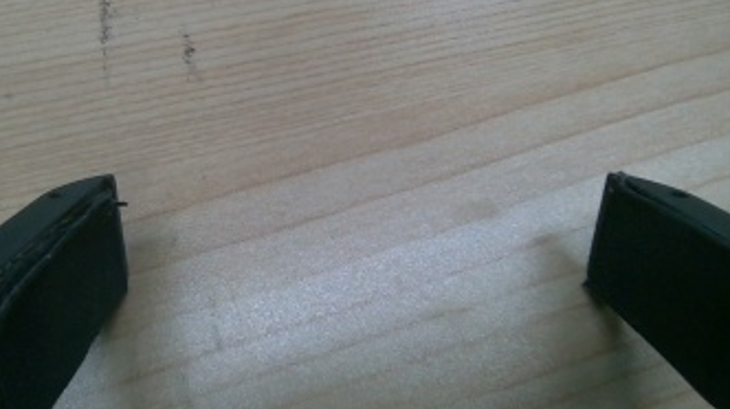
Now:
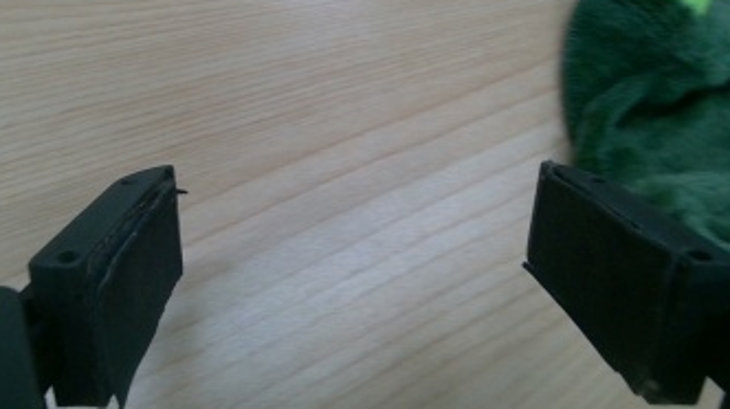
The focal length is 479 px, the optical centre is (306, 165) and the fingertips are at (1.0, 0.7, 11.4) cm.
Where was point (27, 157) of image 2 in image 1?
[252, 61]
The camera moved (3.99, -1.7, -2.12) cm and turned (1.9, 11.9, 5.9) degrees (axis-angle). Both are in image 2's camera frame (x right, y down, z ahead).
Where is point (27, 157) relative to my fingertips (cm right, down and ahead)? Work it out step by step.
Match in image 1: (252, 61)
Lens distortion: small
With the camera's turn undone = (252, 61) rotated by (-1.9, -11.9, -5.9) degrees = (138, 85)
Shift in x = 138 - 27 = 111 px
Pixels from centre = 138 - 306 = -168 px
Depth = (focal length * move right - pixels from centre * move ahead) / shift = (479 * 3.99 - (-168) * (-2.12)) / 111 = (1911.21 - 356.16) / 111 = 1555.05 / 111 = 14.0 cm
Right of the camera = (x - centre x) * depth / focal length = (27 - 306) * 14.0 / 479 = -8.2 cm
Down from the camera = (y - centre y) * depth / focal length = (157 - 165) * 14.0 / 479 = -0.2 cm
From the fingertips = (right, down, depth) - fingertips = (-8.2, -0.2, 14.0) - (1.0, 0.7, 11.4) = (-9.2, -0.9, 2.6) cm
Between the fingers? no
